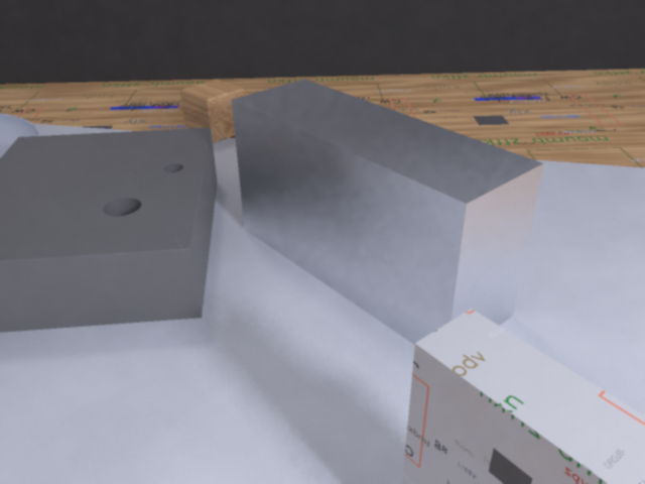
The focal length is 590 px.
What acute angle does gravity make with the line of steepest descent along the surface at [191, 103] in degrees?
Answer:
0 deg
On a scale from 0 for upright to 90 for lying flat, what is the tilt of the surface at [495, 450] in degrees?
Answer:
0 deg
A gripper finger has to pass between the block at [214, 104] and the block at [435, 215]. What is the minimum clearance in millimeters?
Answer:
119 mm
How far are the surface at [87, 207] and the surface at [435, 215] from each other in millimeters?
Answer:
173 mm
